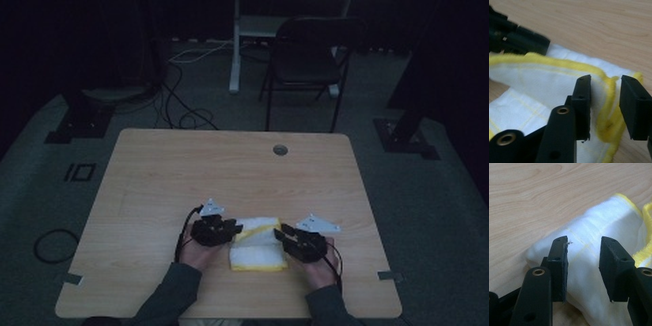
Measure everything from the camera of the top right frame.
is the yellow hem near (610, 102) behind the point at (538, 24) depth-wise no
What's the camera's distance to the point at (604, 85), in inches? approx. 4.3 in
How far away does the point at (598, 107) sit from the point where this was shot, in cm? approx. 10.8 cm
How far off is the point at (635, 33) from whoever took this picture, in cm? approx. 22.8 cm
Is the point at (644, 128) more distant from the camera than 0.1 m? no
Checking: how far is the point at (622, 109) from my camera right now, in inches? approx. 3.6 in
